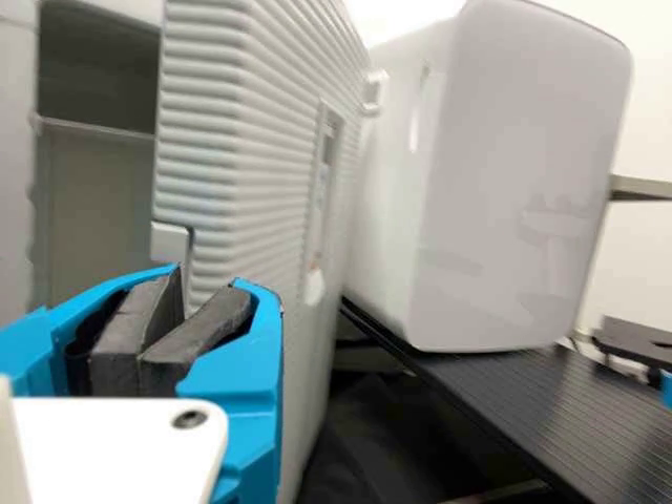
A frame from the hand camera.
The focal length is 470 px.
the shallow ribs @ 200,126 vs pixel 395,41 closest: the shallow ribs @ 200,126
pixel 210,124 to pixel 64,264 straight line: 7 in
distance camera to pixel 492,265: 18 in
Distance (the shallow ribs @ 200,126, pixel 375,155): 13 in
which nearer pixel 64,264 vs pixel 375,155: pixel 64,264
distance from camera to pixel 210,124: 7 in
lens-to-pixel 522,281 distance: 19 in
